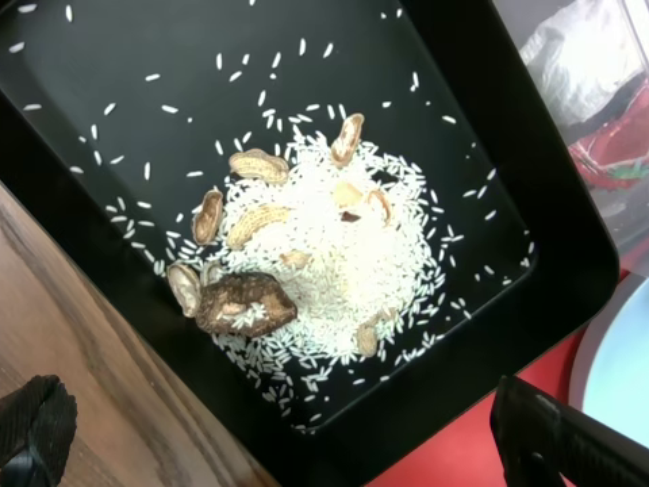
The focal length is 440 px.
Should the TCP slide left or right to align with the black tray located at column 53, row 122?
left

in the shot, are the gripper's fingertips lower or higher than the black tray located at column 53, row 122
lower

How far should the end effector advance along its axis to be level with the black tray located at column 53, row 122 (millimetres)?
123

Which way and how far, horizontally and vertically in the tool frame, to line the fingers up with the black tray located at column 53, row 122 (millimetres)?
left by 99, up by 37

